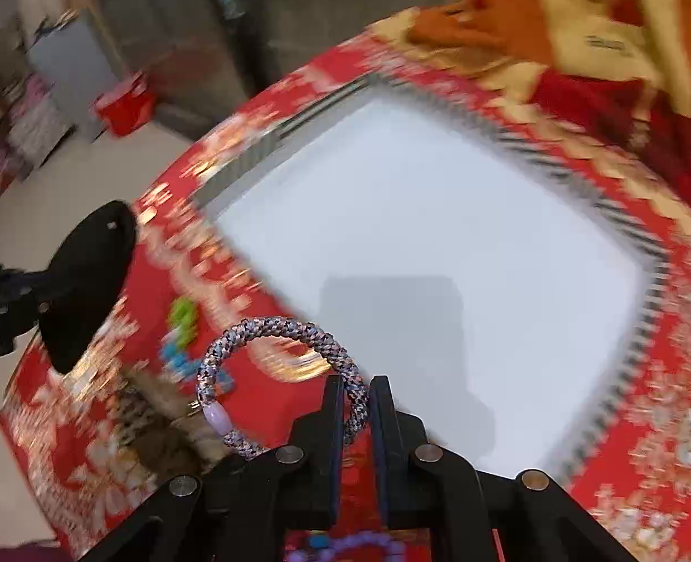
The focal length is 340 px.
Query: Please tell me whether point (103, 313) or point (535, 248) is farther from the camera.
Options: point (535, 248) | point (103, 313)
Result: point (535, 248)
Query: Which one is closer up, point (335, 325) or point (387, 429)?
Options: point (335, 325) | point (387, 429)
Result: point (387, 429)
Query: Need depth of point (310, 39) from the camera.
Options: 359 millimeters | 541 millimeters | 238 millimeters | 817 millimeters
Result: 817 millimeters
